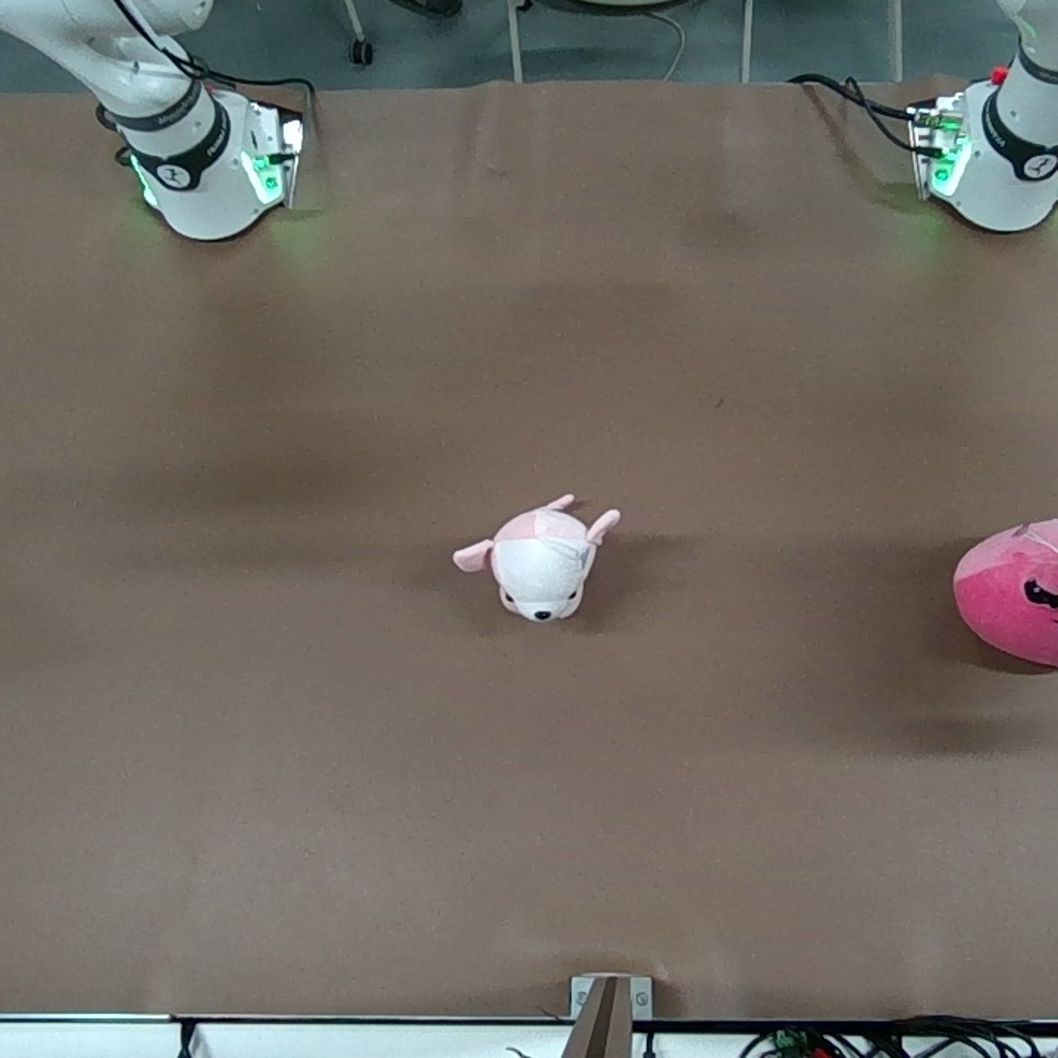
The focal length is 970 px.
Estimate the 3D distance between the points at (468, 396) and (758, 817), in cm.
60.5
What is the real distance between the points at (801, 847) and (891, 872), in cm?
9.3
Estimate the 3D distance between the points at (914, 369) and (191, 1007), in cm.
107.2
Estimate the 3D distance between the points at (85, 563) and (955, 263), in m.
1.143
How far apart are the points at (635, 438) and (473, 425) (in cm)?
20.0
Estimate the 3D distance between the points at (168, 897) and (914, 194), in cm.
123.8
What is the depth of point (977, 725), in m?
1.056
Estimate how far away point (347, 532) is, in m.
1.147
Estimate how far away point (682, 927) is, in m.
0.981
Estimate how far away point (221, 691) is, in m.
1.080
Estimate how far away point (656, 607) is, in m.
1.105
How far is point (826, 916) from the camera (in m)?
0.986
